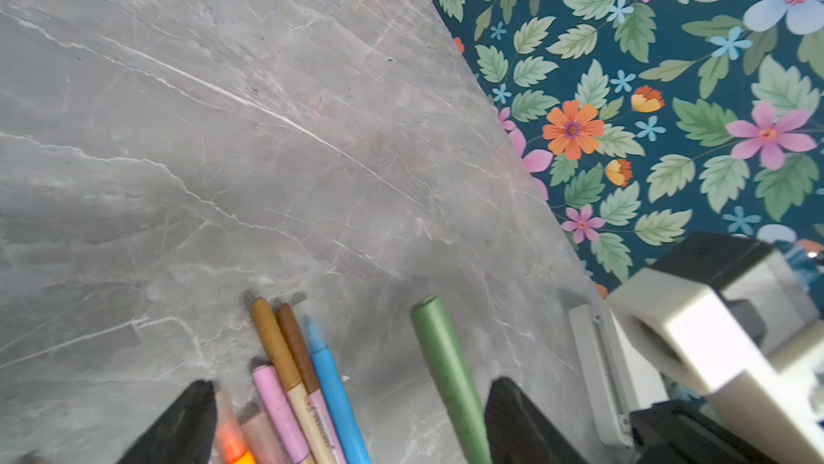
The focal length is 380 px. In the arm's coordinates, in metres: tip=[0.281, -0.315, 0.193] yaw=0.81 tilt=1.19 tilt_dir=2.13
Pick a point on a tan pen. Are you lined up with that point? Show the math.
Tan pen: pixel (264, 319)
Where the gripper would land if it went straight down: (178, 458)
Error right in the picture: about 0.033 m
Error up in the picture: about 0.073 m
Picture right, in the arm's axes = (cos(yaw), sin(yaw)) = (cos(0.81), sin(0.81)) = (0.689, 0.724)
Picture up, in the arm's axes = (-sin(yaw), cos(yaw)) = (-0.724, 0.689)
Move = error right * picture right + error up * picture up = 0.033 * (0.689, 0.724) + 0.073 * (-0.724, 0.689) = (-0.030, 0.074) m
Target = tip + move = (0.281, -0.315) + (-0.030, 0.074) = (0.251, -0.241) m
Distance to move = sqrt((-0.030)^2 + 0.074^2) = 0.080 m
Lined up (within 0.02 m)? 0.080 >= 0.02, so no
